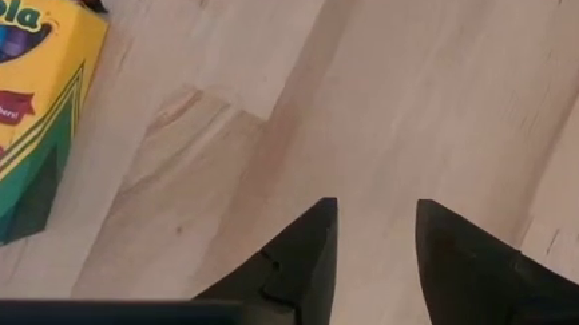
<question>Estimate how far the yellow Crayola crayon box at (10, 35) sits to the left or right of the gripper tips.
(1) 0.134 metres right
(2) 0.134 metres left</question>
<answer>2</answer>
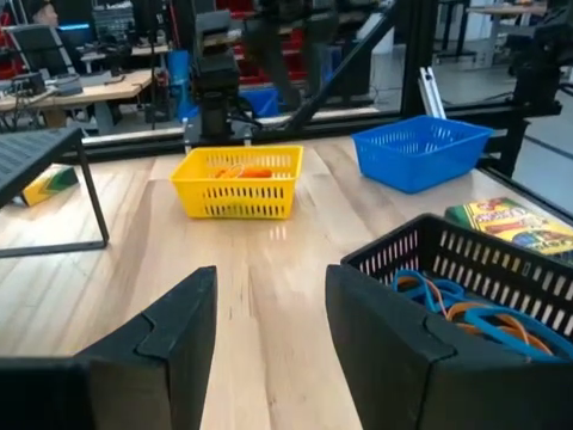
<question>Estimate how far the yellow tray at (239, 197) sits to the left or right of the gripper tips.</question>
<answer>0.010 metres left.</answer>
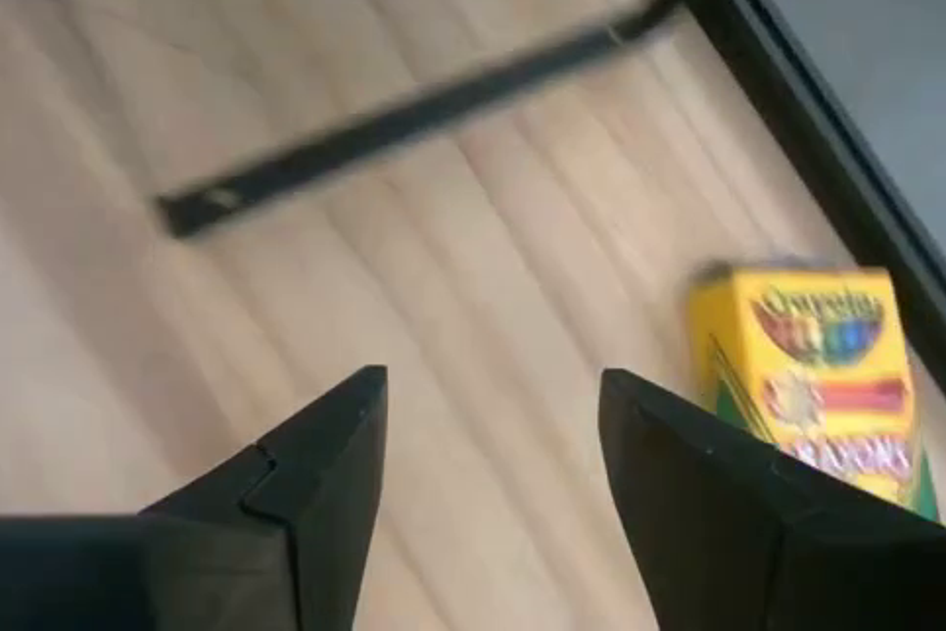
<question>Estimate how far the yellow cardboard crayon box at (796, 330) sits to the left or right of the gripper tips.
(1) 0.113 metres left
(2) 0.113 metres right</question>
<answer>2</answer>
